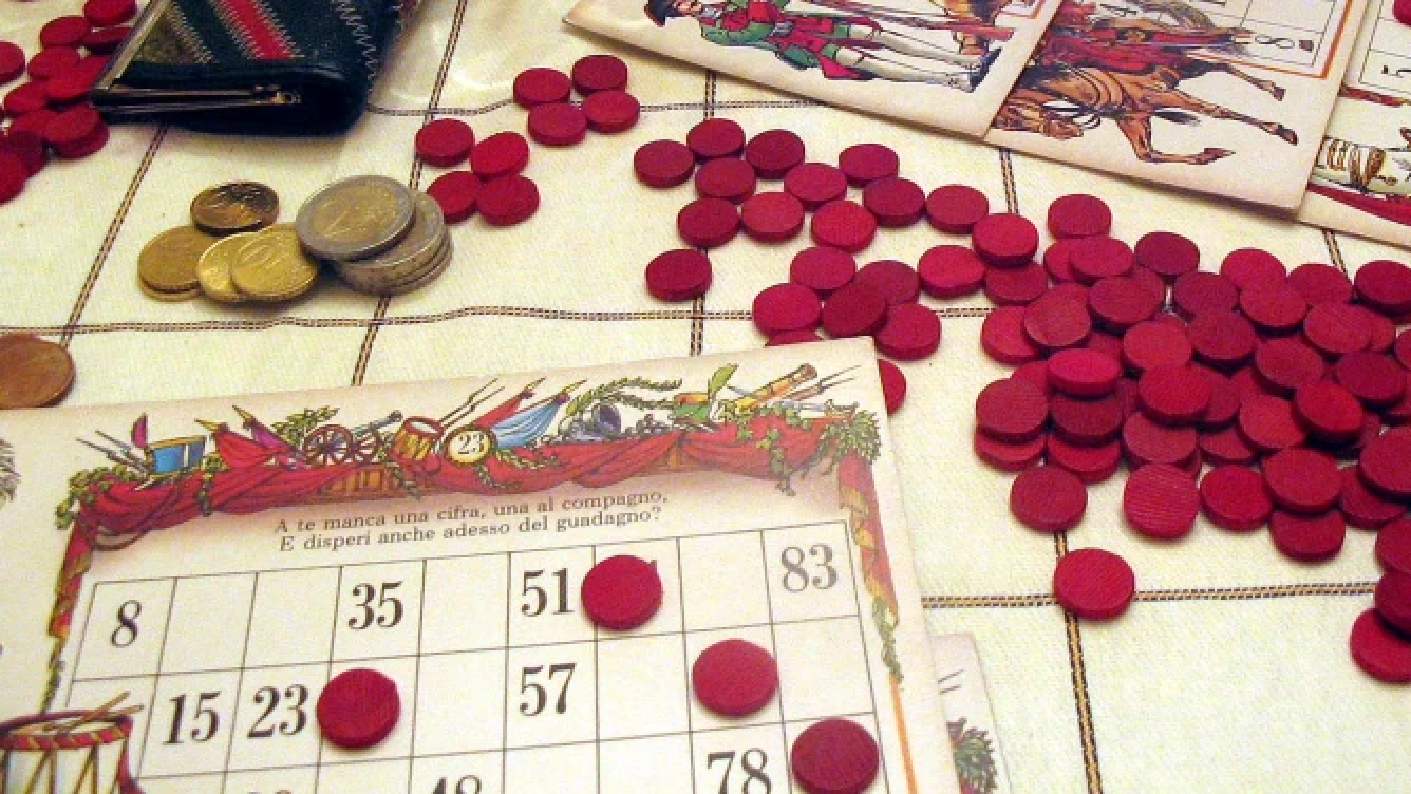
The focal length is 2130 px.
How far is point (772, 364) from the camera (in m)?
0.433
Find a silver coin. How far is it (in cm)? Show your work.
Pixel: (355, 218)
Endpoints: (298, 235), (412, 201)
Apparent size = sqrt((412 - 298)^2 + (235 - 201)^2) = 119 px
Physical size ≈ 2.6 cm
Depth = focal length * physical size / apparent size = 2130 * 2.6 / 119 = 46.5 cm
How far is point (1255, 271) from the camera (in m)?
0.457
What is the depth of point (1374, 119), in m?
0.490
